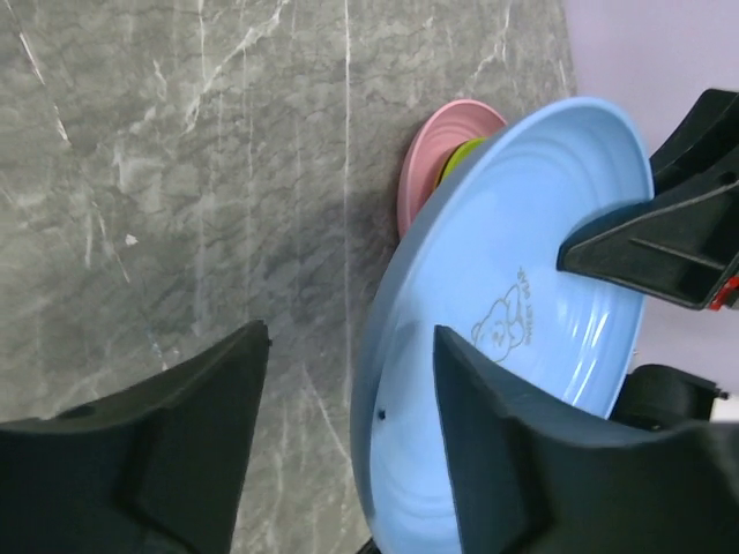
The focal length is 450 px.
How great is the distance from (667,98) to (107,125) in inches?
25.21

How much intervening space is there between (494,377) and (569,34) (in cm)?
63.9

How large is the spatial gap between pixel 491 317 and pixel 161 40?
21.7cm

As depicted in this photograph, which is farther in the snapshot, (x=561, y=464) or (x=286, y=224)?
(x=286, y=224)

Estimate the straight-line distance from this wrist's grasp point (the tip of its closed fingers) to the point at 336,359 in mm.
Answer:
166

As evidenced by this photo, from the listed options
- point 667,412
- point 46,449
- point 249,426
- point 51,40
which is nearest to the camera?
point 46,449

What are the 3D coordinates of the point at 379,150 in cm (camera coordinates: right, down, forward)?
(0.9, -9.7, 34.0)

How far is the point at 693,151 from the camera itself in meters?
0.222

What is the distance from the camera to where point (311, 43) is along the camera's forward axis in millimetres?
298

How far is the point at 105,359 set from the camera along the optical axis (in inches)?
8.43

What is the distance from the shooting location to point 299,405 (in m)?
0.290

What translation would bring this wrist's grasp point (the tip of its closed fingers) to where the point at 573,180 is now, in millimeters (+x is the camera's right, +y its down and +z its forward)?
(96, -61, 47)

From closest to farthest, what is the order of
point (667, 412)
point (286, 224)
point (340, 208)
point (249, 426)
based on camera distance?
point (249, 426)
point (286, 224)
point (340, 208)
point (667, 412)

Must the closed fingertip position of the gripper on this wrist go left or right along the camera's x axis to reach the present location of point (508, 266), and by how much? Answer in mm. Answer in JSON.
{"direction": "right", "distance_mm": 66}

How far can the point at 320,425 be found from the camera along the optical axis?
0.986 ft

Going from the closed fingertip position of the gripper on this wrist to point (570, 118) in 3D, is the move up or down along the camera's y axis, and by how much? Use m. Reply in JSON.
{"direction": "up", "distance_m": 0.076}

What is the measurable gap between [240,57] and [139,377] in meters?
0.188

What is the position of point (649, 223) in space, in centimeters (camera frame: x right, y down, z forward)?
(13.1, -2.6, 20.9)

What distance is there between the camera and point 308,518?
29.3 cm

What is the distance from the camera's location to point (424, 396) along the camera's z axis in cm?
17.8

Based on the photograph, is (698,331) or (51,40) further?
(698,331)

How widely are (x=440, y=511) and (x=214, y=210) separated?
19.0cm

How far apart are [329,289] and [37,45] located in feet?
0.642

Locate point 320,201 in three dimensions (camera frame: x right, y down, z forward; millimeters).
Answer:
(-32, -52, 302)

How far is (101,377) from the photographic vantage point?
21.3 centimetres

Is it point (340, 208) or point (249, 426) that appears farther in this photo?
point (340, 208)

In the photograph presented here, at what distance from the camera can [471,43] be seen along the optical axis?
1.397 ft
